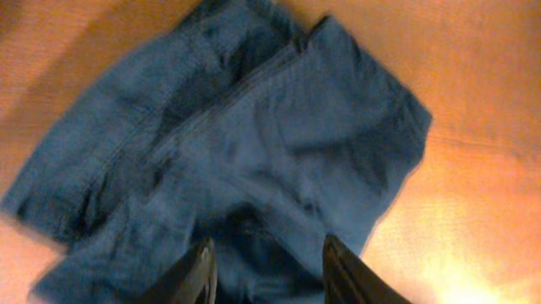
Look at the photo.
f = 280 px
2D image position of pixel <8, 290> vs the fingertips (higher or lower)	Lower.
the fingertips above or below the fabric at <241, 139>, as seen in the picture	Below.
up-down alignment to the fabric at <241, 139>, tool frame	Down: 1.1 inches.
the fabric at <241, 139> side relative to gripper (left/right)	Left.
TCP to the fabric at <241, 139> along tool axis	6.3 inches.
